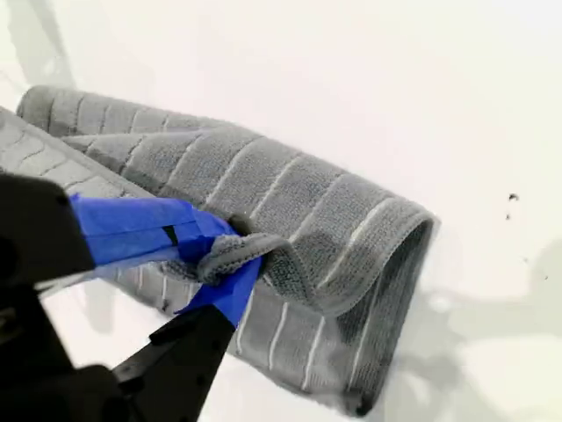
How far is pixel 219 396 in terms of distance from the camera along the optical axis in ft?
0.866

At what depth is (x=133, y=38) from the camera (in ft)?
0.814

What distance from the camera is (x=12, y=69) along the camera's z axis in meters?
0.297

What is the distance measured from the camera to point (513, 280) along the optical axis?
0.587ft

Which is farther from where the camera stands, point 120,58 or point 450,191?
point 120,58

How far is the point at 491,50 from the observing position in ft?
0.542

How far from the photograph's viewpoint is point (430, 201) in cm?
18.9

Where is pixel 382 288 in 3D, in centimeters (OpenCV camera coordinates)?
(4.7, 3.7, 19.0)

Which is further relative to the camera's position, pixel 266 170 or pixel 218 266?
pixel 266 170

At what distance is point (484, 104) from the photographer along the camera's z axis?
0.170m

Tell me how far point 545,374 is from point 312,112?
16.6cm

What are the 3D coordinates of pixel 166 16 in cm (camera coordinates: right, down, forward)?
(-7.0, -11.5, 23.6)

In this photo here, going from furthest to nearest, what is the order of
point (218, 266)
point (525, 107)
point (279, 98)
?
point (279, 98)
point (525, 107)
point (218, 266)

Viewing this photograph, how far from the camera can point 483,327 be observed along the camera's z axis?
18.9cm

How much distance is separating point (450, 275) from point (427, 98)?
84mm

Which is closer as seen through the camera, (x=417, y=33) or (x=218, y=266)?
(x=218, y=266)

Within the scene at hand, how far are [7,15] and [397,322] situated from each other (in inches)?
13.31

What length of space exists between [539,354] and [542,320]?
0.017 meters

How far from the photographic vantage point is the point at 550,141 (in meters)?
0.162

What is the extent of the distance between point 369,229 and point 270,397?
0.461ft

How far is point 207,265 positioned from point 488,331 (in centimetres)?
14.7

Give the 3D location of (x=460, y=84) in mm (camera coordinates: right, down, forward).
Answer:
(77, -54, 173)

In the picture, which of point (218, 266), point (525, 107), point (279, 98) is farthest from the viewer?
point (279, 98)
